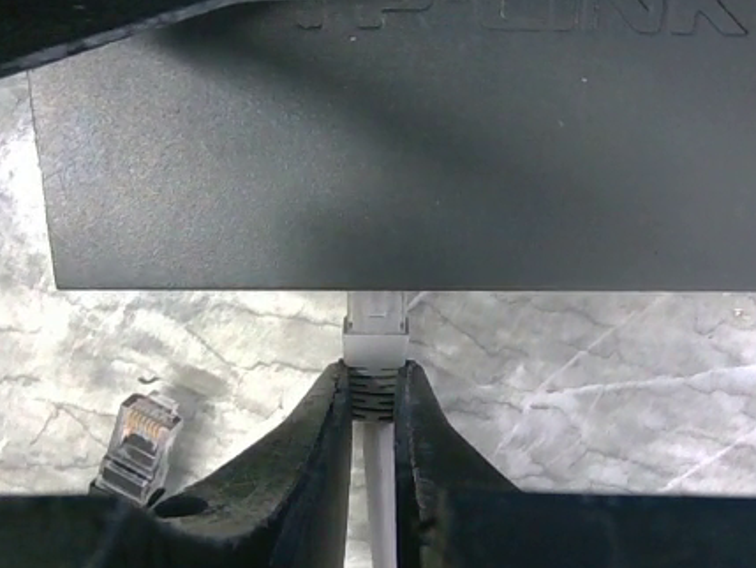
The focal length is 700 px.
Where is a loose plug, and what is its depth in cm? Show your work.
Location: (141, 441)
Opposite edges: (111, 436), (168, 456)
Span in pixels = sqrt((168 - 111)**2 + (456 - 436)**2) = 60 px
Actual span ~ 1.2 cm
Depth = focal length * actual span / span in pixels = 700 * 1.2 / 60 = 14.0 cm
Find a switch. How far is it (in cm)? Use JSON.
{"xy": [526, 138], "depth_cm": 11.7}
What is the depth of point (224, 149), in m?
0.12
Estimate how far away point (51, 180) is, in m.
0.12
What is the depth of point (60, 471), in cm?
15.9
